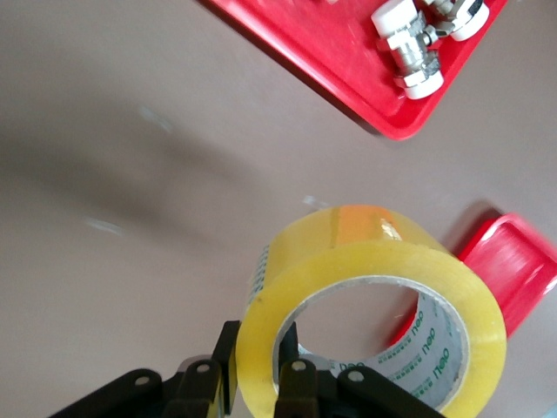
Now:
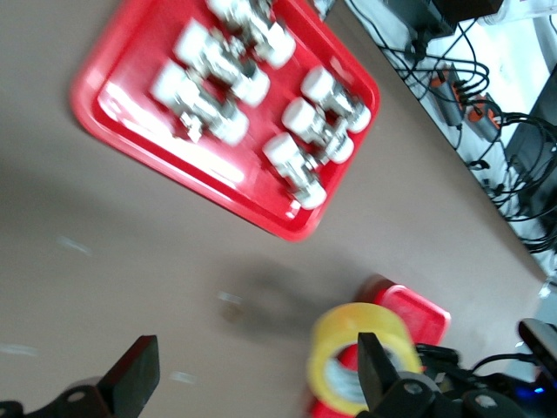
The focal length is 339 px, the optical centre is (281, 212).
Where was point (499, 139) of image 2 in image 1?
out of view
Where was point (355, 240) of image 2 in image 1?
[466, 153]
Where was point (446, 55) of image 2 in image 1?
out of view
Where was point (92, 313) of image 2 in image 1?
[171, 198]
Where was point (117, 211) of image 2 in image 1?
[197, 82]
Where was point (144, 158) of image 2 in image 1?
[230, 11]
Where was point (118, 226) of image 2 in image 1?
[199, 101]
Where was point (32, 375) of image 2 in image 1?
[117, 255]
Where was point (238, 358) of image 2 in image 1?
hidden
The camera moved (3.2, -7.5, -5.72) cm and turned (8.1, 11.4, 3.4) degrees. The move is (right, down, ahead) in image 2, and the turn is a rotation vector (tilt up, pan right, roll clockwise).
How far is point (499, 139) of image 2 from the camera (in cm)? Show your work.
In image 1: out of view, so can't triangulate
Depth by eye ~ 73.9 cm
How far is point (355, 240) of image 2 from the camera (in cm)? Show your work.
In image 1: (466, 153)
Lens distortion: small
With the camera's turn undone = (466, 153) rotated by (-8.1, -11.4, -3.4) degrees = (382, 196)
Disparity in y = 196 - 240 = -44 px
Pixels from centre = 196 - 212 = -16 px
Depth = (focal length * move down - pixels from centre * move ahead) / disparity = (339 * (-7.5) - (-16) * (-5.72)) / (-44) = (-2542.5 - 91.52) / (-44) = -2634.02 / (-44) = 59.9 cm
